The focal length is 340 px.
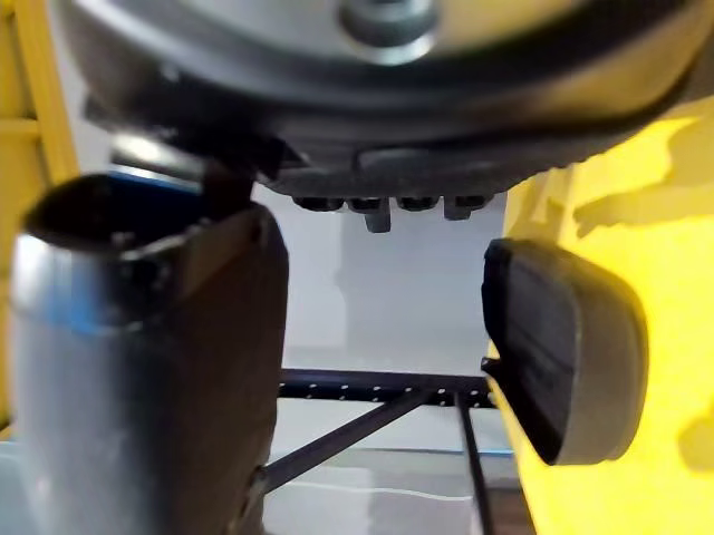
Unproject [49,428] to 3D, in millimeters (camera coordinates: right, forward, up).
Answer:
(-41, 43, -20)

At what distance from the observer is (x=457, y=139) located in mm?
55

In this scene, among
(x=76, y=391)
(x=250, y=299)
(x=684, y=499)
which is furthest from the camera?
(x=684, y=499)

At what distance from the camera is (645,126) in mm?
61

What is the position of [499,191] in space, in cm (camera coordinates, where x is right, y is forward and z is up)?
(3.5, 8.7, 2.1)

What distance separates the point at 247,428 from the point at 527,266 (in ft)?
0.864

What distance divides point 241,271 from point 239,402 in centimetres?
2.5

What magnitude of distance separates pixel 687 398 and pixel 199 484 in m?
0.201

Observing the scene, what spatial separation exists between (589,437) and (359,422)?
0.423m

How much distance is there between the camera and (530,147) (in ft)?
0.190

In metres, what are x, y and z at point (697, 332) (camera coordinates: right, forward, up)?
(0.145, 0.146, -0.025)

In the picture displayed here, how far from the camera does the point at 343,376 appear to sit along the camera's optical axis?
635 mm

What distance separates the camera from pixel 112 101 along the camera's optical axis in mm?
52

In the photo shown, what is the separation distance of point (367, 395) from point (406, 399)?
0.073 meters

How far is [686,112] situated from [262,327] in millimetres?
196

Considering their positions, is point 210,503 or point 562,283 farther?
point 562,283

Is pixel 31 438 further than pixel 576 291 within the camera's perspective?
No

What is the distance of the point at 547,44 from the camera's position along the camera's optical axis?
0.139 ft

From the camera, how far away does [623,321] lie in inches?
6.54

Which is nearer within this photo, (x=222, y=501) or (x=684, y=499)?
(x=222, y=501)

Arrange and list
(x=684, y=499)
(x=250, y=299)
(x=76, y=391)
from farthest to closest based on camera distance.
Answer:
(x=684, y=499)
(x=250, y=299)
(x=76, y=391)

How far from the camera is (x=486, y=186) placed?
81mm

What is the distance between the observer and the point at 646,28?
4.2 centimetres
